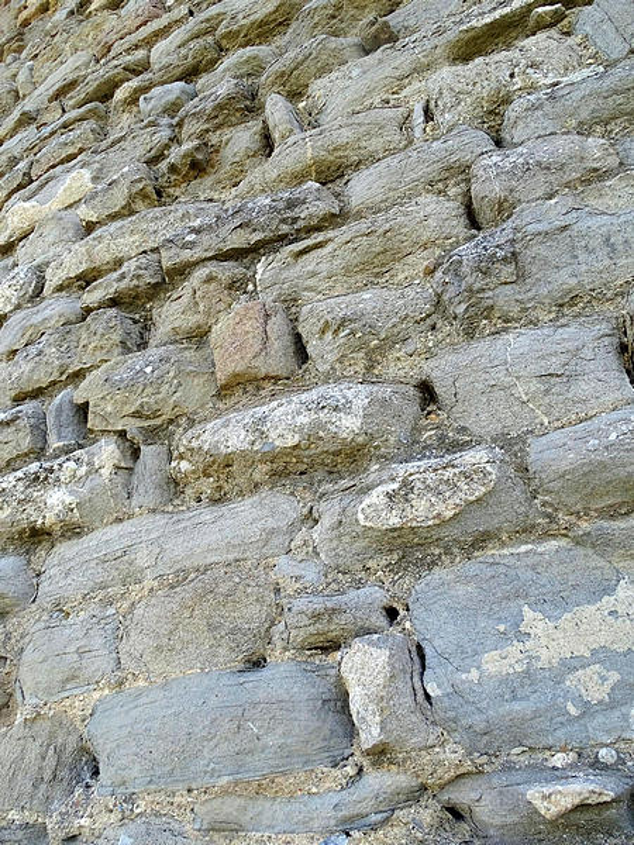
the angular stone fragment at column 220, row 728 / pixel column 303, row 327 distance:
0.67 m
pixel column 38, row 693 / pixel column 471, row 168 distance:
1.09 m
the angular stone fragment at column 220, row 728 observed depth:
1.38 m
